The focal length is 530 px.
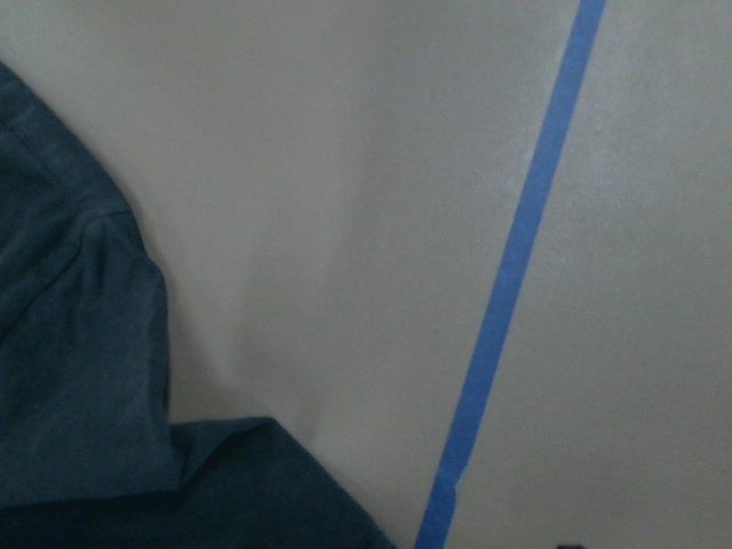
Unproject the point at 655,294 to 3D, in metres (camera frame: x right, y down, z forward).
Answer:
(0.108, 0.008, 0.199)

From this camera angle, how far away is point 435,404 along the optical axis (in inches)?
7.86

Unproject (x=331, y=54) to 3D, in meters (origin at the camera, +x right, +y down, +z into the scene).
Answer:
(-0.016, -0.096, 0.232)

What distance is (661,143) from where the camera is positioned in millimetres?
209

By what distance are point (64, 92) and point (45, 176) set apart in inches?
1.75

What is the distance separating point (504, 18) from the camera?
8.90 inches

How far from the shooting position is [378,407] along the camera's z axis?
0.20 m

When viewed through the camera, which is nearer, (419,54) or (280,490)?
(280,490)

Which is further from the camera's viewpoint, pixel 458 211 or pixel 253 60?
pixel 253 60

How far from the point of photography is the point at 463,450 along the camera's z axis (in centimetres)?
19.5

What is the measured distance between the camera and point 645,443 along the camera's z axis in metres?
0.19

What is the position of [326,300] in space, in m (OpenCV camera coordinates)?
(-0.016, 0.011, 0.212)

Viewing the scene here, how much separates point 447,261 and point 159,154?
13.3 cm

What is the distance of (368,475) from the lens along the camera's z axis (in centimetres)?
19.7

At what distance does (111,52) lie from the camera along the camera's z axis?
0.800ft

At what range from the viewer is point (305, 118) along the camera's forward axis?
0.23 meters

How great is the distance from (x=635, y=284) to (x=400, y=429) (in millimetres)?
104

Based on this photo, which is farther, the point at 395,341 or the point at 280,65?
the point at 280,65

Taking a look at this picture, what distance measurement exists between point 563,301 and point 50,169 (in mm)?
220

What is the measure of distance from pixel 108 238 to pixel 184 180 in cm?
4.0

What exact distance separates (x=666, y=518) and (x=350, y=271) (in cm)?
14.4
